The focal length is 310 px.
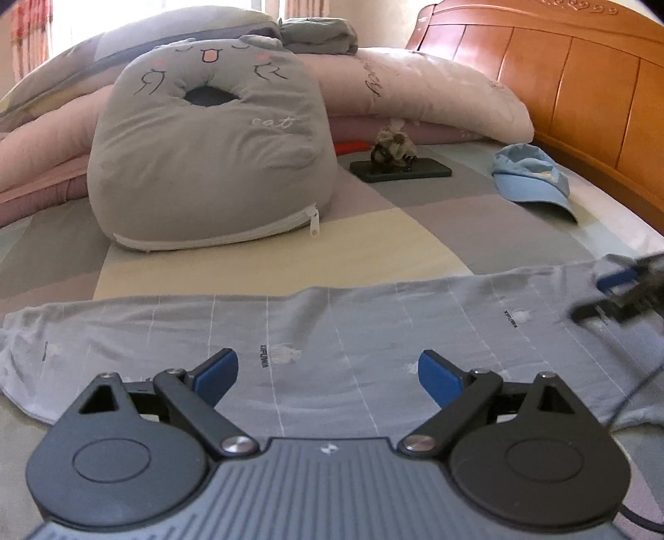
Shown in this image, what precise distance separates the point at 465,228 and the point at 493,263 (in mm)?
69

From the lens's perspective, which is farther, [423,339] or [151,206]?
[151,206]

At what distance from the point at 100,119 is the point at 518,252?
0.528 metres

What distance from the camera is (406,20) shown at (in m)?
1.267

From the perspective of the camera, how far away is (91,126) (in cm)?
34.2

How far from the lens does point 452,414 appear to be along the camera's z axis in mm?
72

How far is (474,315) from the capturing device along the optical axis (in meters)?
0.224

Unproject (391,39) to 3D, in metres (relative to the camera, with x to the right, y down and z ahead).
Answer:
(0.385, -1.480, 1.443)

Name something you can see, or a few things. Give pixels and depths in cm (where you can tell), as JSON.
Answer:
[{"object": "black cable", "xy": [626, 401]}, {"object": "grey cat-face cushion", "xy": [212, 166], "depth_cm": 27.2}, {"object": "dark phone", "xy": [401, 170], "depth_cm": 44.1}, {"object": "wooden headboard", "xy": [581, 83]}, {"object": "light blue cap", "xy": [531, 177], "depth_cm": 41.3}, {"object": "grey garment", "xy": [332, 332], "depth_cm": 21.2}]

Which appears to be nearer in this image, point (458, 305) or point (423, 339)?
point (423, 339)

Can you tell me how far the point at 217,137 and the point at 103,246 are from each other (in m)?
0.180

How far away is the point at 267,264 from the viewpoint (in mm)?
268

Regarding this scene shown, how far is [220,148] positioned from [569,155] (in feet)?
3.062

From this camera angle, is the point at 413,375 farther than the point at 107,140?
No

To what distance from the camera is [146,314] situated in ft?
0.686

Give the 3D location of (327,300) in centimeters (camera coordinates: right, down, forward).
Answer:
(-0.1, 1.5, 23.6)

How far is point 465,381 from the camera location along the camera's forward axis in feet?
0.315

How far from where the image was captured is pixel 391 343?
205 millimetres
